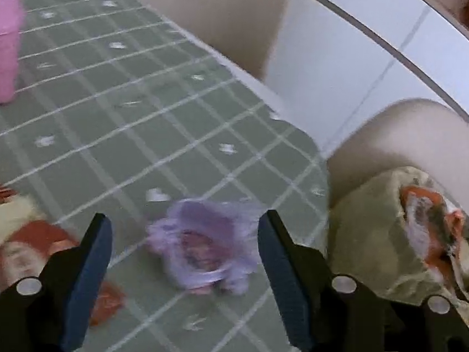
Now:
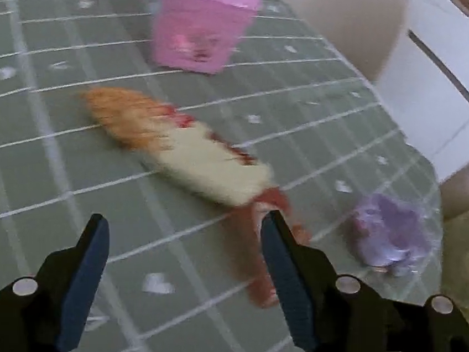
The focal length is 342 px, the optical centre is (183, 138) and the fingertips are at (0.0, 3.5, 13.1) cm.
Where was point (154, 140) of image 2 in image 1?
out of view
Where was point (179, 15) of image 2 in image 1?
out of view
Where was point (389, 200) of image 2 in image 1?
[205, 205]
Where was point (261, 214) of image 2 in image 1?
[11, 256]
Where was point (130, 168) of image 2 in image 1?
out of view
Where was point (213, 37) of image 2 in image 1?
out of view
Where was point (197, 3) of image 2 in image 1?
out of view
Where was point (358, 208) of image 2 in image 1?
[151, 226]
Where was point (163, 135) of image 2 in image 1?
out of view
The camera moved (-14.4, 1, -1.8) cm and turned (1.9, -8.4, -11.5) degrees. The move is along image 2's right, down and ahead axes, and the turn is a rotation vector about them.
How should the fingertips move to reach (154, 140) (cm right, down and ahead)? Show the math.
Same point in image 1: out of view, so can't triangulate
Depth ≈ 22.5 cm
Right of the camera = (x − centre x) × depth / focal length = (154 − 183) × 22.5 / 342 = -1.9 cm
Down from the camera = (y − centre y) × depth / focal length = (140 − 138) × 22.5 / 342 = 0.1 cm
Offset = (right, down, depth) − fingertips = (-1.9, 0.1, 22.5) − (0.0, 3.5, 13.1) = (-1.9, -3.4, 9.4) cm
Between the fingers? no
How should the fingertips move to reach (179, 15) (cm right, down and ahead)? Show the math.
Same point in image 1: out of view, so can't triangulate
Depth ≈ 26.5 cm
Right of the camera ≈ -0.3 cm
Down from the camera ≈ -10.0 cm
Offset = (right, down, depth) − fingertips = (-0.3, -10.0, 26.5) − (0.0, 3.5, 13.1) = (-0.3, -13.5, 13.4) cm
Between the fingers? no
